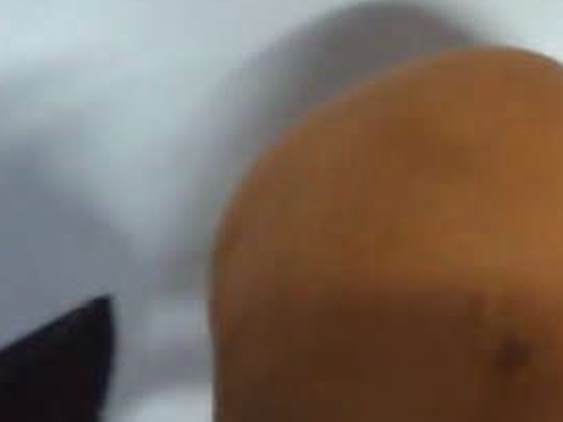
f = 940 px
> Now determine: the point at <220, 65> or the point at <497, 185>, which is farther from the camera?
The point at <220, 65>.
> Distance from camera: which is greater, the point at <528, 56> or the point at <526, 32>?
The point at <526, 32>.
> What's the depth to the point at <390, 108>? Use cm.
About 10.7 centimetres.
> So how far away from us is the point at <17, 321> in this picture? Use cm.
About 16.6 centimetres.
> Tell me the distance from the viewpoint to the point at <278, 9>. Use cm.
About 15.6 centimetres.
